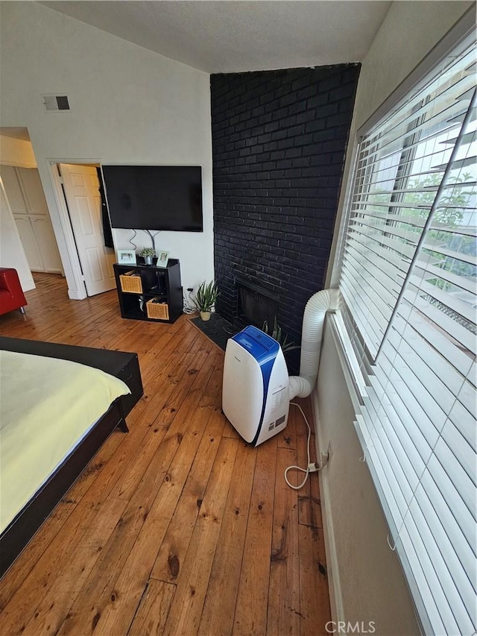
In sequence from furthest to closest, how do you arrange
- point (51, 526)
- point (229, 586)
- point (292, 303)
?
point (292, 303) > point (51, 526) > point (229, 586)

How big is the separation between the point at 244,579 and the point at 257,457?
1.94ft

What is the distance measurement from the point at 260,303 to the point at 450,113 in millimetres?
2078

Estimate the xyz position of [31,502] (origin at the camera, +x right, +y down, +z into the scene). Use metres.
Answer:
(-0.91, 0.81, 1.14)

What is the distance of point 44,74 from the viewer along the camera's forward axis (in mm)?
2932

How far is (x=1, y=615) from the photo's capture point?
1.01m

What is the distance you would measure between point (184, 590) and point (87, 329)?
2850 millimetres

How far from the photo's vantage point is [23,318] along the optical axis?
3434 mm

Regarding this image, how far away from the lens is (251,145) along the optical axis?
234 centimetres

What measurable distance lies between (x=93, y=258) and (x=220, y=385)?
3.18 m

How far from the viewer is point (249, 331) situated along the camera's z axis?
66.6 inches

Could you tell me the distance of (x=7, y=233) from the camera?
3867 millimetres

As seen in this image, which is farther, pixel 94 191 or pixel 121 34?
pixel 94 191

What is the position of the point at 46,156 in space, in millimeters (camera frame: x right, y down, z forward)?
(-2462, -2075, 3316)

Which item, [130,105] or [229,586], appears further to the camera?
[130,105]

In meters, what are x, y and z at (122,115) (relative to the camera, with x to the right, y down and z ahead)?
(-1.32, -2.32, 2.96)

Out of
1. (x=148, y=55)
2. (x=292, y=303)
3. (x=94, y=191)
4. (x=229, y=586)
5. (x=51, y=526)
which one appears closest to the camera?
(x=229, y=586)

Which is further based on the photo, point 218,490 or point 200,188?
point 200,188

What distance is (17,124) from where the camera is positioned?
10.6ft

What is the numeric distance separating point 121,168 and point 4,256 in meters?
2.42

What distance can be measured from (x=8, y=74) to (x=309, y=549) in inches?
207

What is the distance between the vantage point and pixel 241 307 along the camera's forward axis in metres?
3.02

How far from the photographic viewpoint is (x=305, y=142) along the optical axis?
1.85 m
